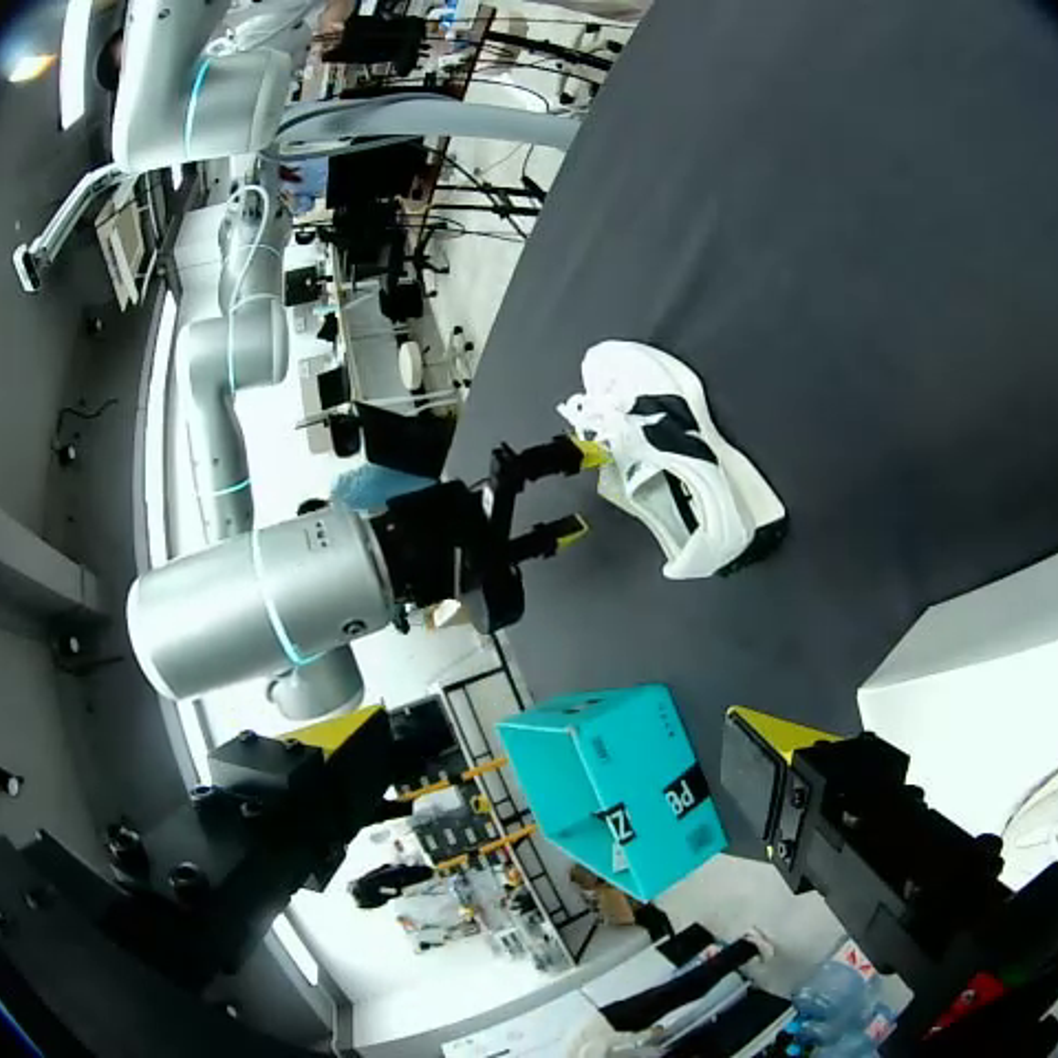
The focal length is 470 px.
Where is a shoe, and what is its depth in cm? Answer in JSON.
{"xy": [706, 505], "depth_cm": 37.3}
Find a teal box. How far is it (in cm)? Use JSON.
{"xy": [613, 783], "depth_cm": 53.0}
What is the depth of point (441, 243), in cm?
289.6
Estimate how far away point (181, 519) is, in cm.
279.9
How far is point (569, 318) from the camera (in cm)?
58.8
